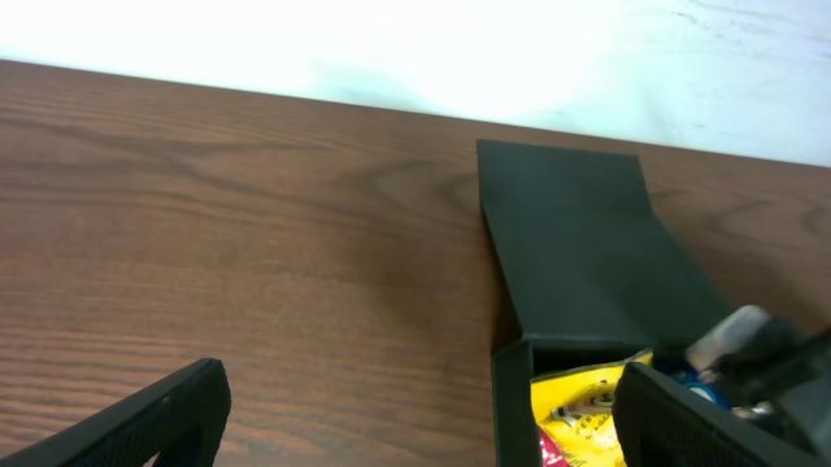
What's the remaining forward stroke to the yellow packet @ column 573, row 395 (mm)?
Approx. 142 mm.
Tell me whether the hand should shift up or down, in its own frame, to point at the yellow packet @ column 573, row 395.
The gripper should go down.
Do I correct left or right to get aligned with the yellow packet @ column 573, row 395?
Right, that's it.
